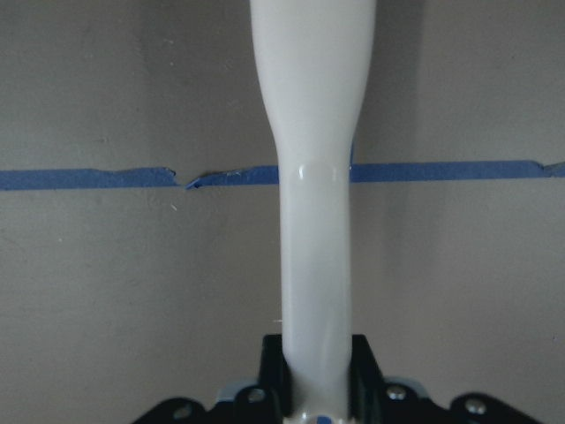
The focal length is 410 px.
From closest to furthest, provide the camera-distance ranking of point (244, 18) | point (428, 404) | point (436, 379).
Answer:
point (428, 404) < point (244, 18) < point (436, 379)

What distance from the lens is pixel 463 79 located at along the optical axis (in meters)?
0.195

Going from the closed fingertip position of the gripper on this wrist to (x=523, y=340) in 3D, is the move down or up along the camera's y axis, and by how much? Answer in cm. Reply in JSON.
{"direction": "down", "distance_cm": 2.4}

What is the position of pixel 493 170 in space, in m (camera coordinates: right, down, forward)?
(0.108, -0.021, 0.214)

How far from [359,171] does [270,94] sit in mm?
91

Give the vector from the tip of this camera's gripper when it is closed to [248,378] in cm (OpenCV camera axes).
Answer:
(-3.5, 4.6, 9.6)

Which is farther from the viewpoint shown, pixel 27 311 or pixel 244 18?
pixel 27 311

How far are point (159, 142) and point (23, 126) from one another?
0.200 feet

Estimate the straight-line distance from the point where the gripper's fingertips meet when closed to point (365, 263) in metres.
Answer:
0.083

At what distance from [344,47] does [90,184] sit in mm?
141

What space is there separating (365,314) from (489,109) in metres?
0.131

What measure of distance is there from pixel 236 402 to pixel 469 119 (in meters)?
0.170

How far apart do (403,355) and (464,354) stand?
41 mm

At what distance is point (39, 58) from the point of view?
176 mm

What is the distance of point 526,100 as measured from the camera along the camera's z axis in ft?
0.660

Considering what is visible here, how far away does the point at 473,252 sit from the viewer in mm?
233

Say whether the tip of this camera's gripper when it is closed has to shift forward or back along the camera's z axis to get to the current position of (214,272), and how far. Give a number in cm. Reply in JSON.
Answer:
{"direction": "forward", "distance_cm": 6.5}

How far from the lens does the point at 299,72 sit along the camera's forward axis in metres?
0.124

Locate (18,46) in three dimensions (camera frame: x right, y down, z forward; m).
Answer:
(-0.115, -0.070, 0.174)

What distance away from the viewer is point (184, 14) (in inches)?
6.86

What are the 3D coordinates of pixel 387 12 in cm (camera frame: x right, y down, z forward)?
(4.4, -8.7, 18.0)

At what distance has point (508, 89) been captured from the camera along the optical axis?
0.198 m

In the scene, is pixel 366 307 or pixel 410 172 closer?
pixel 410 172

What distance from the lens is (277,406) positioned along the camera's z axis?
112mm

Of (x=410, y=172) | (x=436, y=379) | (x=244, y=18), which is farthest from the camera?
(x=436, y=379)

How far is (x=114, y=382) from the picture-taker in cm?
24.9
